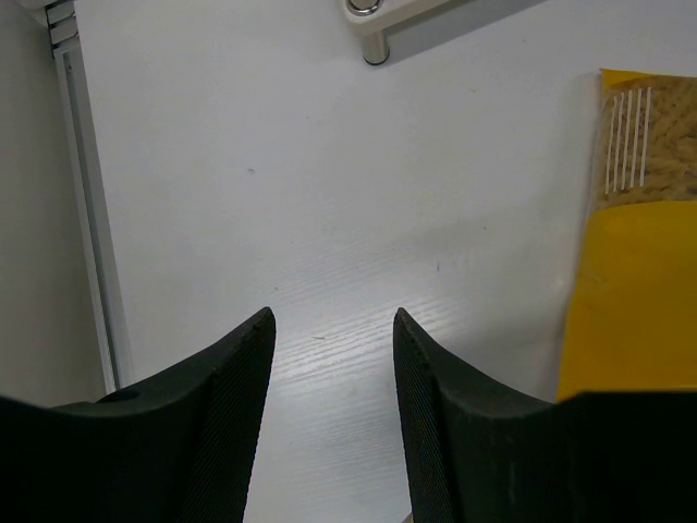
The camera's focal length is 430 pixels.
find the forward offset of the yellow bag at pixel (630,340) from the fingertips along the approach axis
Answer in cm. About 4.4 cm.
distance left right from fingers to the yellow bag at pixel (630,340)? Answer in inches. Maybe 6.8 in right.
